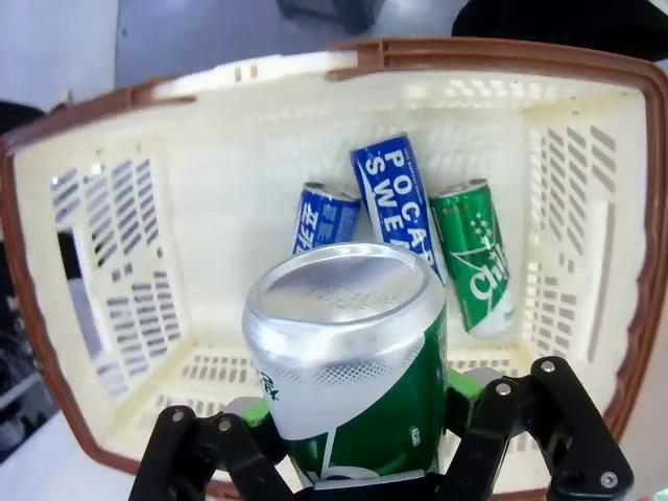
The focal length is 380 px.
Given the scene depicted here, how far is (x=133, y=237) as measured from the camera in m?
0.323

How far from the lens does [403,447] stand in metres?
0.093

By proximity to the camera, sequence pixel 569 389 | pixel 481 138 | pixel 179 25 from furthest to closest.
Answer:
pixel 179 25 → pixel 481 138 → pixel 569 389

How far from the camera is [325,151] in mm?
335

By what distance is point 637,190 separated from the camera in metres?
0.136

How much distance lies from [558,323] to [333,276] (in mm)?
227

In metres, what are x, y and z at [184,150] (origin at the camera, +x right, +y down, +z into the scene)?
(-0.154, -0.109, 0.357)

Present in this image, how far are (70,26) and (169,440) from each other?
62.52 inches

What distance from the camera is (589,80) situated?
0.120 metres

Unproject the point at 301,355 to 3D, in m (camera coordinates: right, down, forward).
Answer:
(-0.008, 0.023, 0.087)

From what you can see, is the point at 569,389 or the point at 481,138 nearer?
the point at 569,389

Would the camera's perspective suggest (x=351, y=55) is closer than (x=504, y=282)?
Yes

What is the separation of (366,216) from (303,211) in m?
0.060

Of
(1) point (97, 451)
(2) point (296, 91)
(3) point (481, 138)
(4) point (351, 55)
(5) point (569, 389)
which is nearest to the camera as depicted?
(5) point (569, 389)

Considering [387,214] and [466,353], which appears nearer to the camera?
[387,214]

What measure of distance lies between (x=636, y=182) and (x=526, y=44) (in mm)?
86

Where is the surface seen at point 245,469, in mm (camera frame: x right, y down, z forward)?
(-22, 53, 83)

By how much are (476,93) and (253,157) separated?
0.711 feet

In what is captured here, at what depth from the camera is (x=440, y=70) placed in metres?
0.131

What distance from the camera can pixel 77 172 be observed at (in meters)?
0.245

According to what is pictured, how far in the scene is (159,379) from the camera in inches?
13.47

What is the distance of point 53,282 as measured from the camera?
22.2 cm

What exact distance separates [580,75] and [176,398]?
15.05 inches
